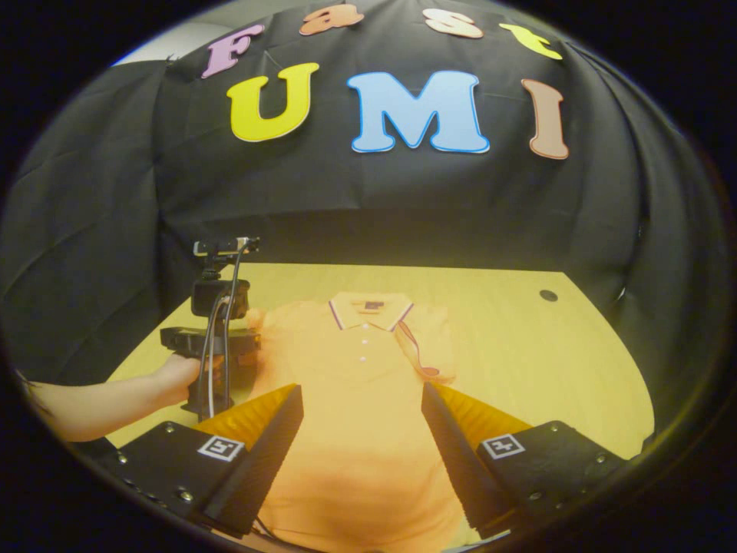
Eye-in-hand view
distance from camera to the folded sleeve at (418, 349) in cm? ~37.0 cm
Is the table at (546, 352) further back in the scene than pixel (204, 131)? no
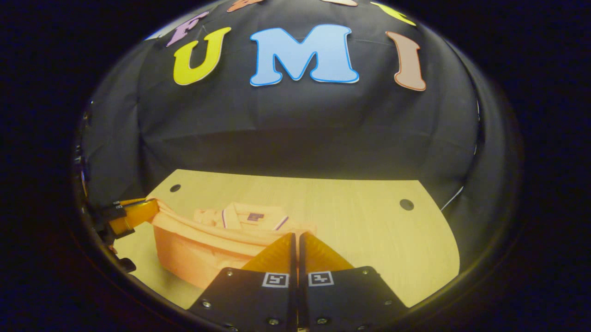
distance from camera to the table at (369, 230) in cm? ~30.3 cm
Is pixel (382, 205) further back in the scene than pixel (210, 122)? no
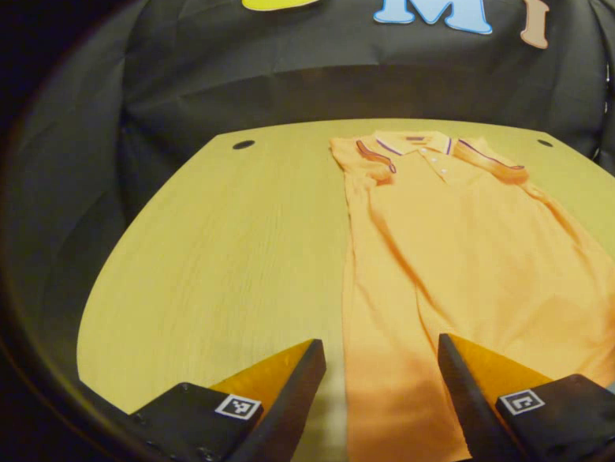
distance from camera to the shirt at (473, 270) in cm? ~20.6 cm
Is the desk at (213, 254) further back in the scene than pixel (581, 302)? yes
